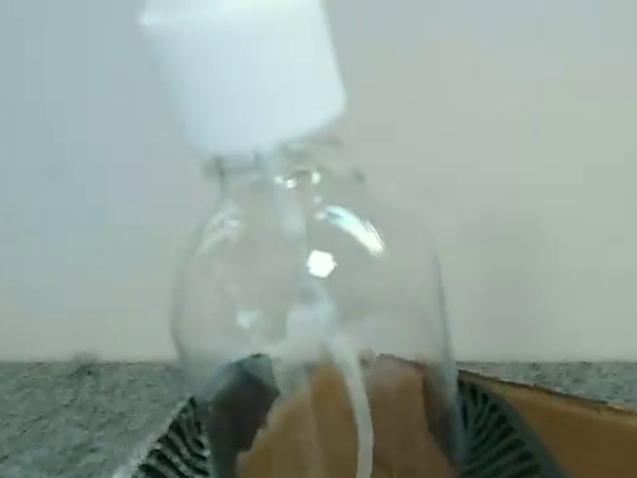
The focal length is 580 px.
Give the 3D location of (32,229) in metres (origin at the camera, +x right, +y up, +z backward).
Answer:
(-0.124, 0.004, -0.268)

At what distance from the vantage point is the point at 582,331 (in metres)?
0.218

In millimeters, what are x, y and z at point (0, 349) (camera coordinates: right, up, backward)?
(-159, -56, -307)

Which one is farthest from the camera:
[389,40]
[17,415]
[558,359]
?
[17,415]

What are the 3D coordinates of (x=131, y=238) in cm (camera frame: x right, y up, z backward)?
(-7.9, 0.0, -25.7)

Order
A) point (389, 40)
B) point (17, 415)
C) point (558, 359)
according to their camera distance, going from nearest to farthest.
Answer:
1. point (389, 40)
2. point (558, 359)
3. point (17, 415)

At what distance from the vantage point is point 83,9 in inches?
8.76

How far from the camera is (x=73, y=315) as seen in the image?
284 millimetres

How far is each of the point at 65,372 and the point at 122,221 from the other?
0.093 meters

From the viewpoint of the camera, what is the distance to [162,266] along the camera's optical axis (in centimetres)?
25.8

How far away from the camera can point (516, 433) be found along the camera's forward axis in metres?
0.095

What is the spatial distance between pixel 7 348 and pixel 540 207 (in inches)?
10.40

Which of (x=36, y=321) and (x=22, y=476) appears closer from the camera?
(x=22, y=476)

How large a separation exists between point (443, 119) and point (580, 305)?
88mm

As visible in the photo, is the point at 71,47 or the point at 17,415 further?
the point at 17,415

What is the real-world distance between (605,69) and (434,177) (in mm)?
65

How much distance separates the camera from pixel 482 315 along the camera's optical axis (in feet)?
0.743

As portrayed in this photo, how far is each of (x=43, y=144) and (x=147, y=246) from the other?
57 millimetres

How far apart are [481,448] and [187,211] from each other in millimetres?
175

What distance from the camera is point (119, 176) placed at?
9.68 inches

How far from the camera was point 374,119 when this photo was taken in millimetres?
209

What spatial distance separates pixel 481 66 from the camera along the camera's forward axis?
193 mm

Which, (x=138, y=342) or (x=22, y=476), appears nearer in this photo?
(x=22, y=476)
